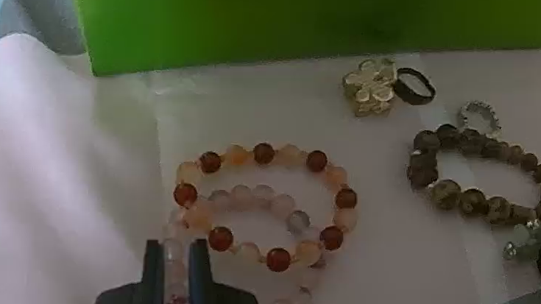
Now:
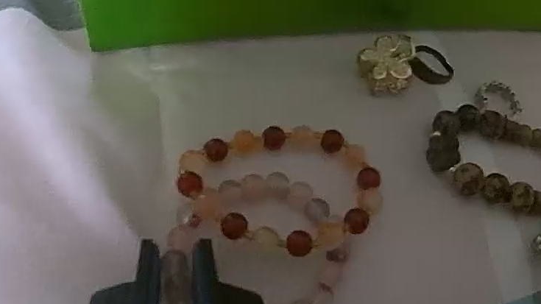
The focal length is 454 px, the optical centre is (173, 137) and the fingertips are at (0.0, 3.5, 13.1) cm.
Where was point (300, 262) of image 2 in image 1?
[279, 275]
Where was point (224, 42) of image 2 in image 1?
[219, 66]
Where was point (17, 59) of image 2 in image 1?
[23, 82]
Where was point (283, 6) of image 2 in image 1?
[273, 32]
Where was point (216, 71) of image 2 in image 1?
[211, 94]
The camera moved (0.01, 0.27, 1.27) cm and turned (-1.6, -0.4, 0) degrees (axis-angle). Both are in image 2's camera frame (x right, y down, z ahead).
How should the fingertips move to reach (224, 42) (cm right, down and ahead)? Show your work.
Same point in image 1: (219, 66)
Lens distortion: too large to triangulate
Estimated depth ≈ 18.0 cm
Right of the camera = (x - centre x) · depth / focal length = (224 - 173) · 18.0 / 454 = 2.0 cm
Down from the camera = (y - centre y) · depth / focal length = (42 - 137) · 18.0 / 454 = -3.8 cm
From the fingertips = (right, down, depth) - fingertips = (2.0, -3.8, 18.0) - (0.0, 3.5, 13.1) = (2.0, -7.3, 4.9) cm
Between the fingers? no
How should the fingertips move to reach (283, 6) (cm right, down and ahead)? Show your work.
Same point in image 1: (273, 32)
Lens distortion: too large to triangulate
Estimated depth ≈ 16.6 cm
Right of the camera ≈ 4.2 cm
Down from the camera ≈ -5.0 cm
From the fingertips = (right, down, depth) - fingertips = (4.2, -5.0, 16.6) - (0.0, 3.5, 13.1) = (4.2, -8.5, 3.5) cm
Between the fingers? no
